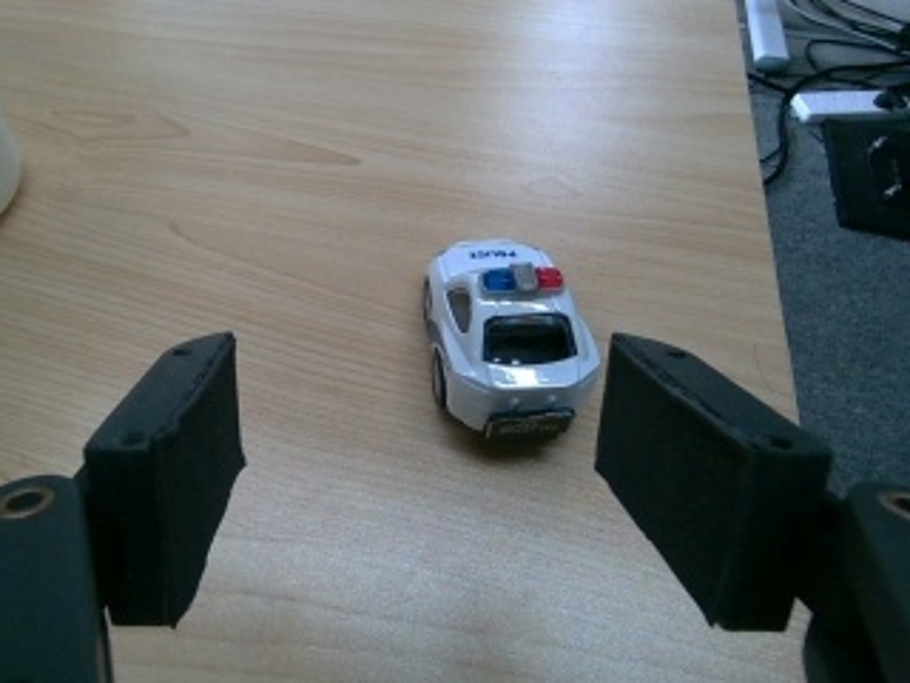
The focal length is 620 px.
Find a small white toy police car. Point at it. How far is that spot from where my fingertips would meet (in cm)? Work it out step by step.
Where the fingertips would meet: at (414, 388), depth ≈ 11.2 cm
Small white toy police car: at (510, 337), depth ≈ 15.7 cm
Forward = object depth - fingertip depth = 15.7 - 11.2 = 4.5 cm
Right of the fingertips ≈ 2.8 cm
Down from the fingertips ≈ -1.0 cm
Total distance = √(forward² + right² + down²) = √(4.5² + 2.8² + (-1.0)²) = 5.4 cm
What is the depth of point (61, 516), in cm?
6.4
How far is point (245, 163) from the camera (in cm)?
23.8
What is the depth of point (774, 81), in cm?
130.7
